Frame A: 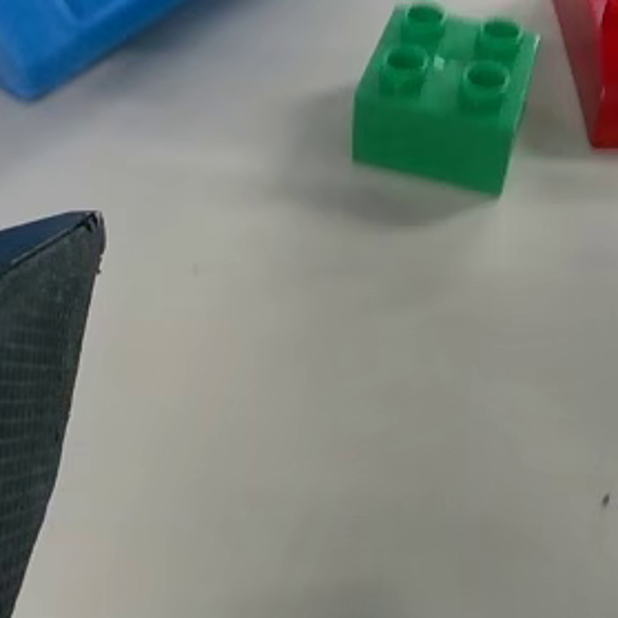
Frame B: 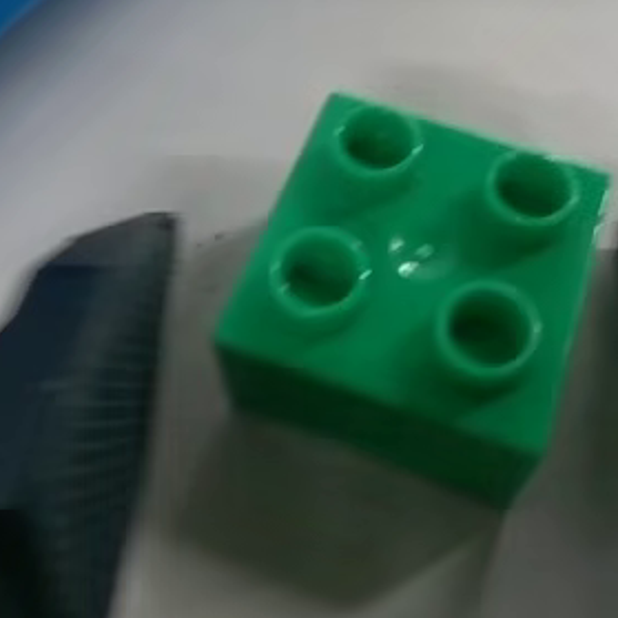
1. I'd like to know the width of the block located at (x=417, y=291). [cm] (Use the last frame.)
About 3.0 centimetres
